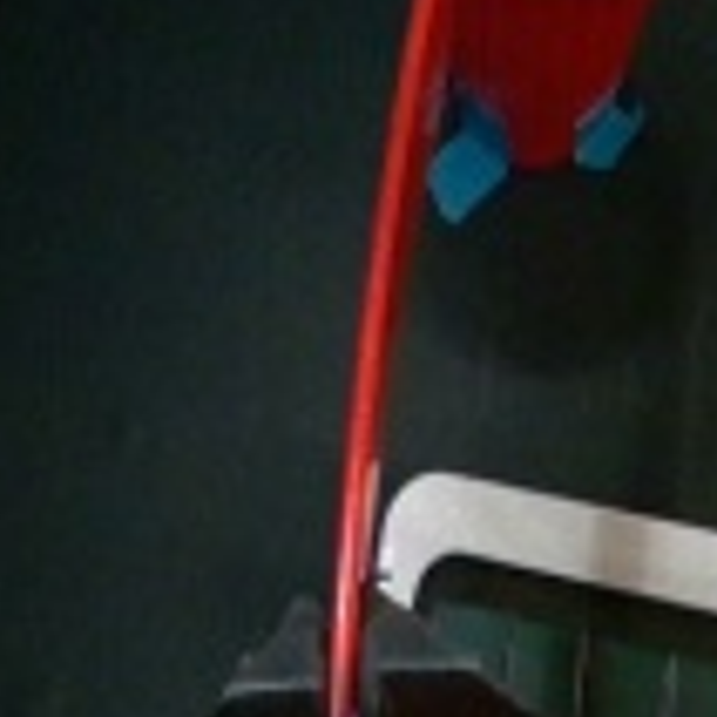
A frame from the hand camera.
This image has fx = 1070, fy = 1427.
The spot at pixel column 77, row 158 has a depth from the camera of 0.47 m.
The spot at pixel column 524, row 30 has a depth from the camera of 0.36 m.
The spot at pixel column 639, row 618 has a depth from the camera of 0.34 m.
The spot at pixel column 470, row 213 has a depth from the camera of 0.43 m.
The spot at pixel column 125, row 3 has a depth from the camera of 0.49 m.
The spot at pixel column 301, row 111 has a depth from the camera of 0.46 m.
